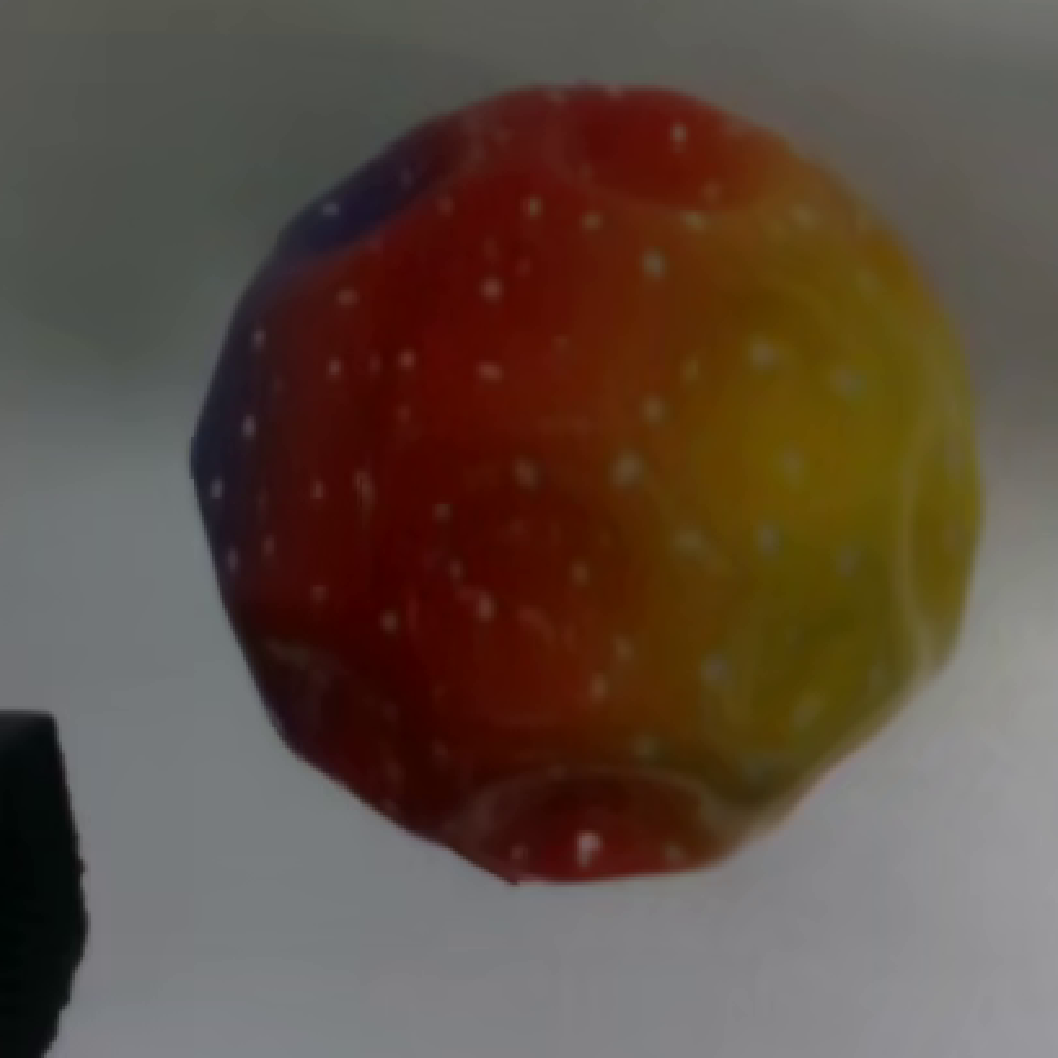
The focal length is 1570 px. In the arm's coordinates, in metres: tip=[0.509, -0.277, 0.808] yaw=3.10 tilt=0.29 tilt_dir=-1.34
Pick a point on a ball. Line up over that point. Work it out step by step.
Ball: pixel (585, 477)
Going straight down, the gripper lands at: (728, 831)
Offset right in the picture ~ -0.010 m
Offset up in the picture ~ 0.029 m
Picture right, in the arm's axes = (cos(yaw), sin(yaw)) = (cos(3.10), sin(3.10)) = (-0.999, 0.042)
Picture up, in the arm's axes = (-sin(yaw), cos(yaw)) = (-0.042, -0.999)
Move = offset right * picture right + offset up * picture up = -0.010 * (-0.999, 0.042) + 0.029 * (-0.042, -0.999) = (0.009, -0.029) m
New position = tip + move = (0.509, -0.277) + (0.009, -0.029) = (0.518, -0.306) m
Length of the move = sqrt(0.009**2 + (-0.029)**2) = 0.030 m
Lined up to begin with (within 0.02 m)? 0.030 >= 0.02, so no
